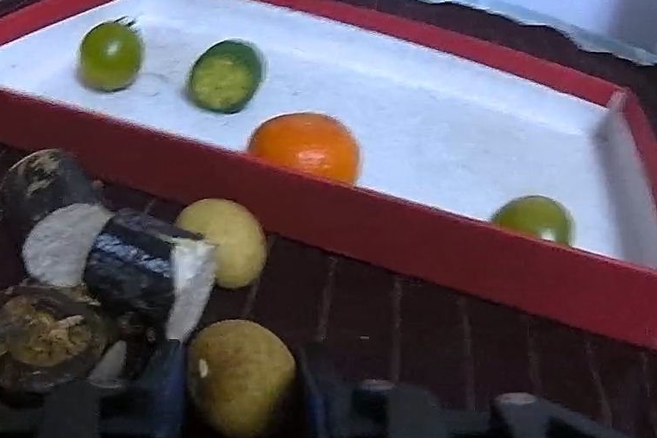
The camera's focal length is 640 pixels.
To place the tangerine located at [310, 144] at the green tomato located at [109, 50], the robot would have to move it horizontally to the left in the image.
In the camera's frame, moving the green tomato located at [109, 50] to where the small brownish-yellow fruit located at [239, 361] is takes 64 mm right, 106 mm down and 174 mm back.
For the cut green fruit located at [224, 78] to be centred across the width of the image, it must move to the right.
the depth move for the small brownish-yellow fruit located at [239, 361] to reach the cut green fruit located at [224, 78], relative to the camera, is farther
In distance from the camera, the tangerine compared with the small brownish-yellow fruit located at [239, 361] is farther.
the on-screen vertical direction for getting the small brownish-yellow fruit located at [239, 361] to the cut green fruit located at [224, 78] is up
The tangerine is the target; the vertical direction the cut green fruit located at [224, 78] needs to travel in the image is down.
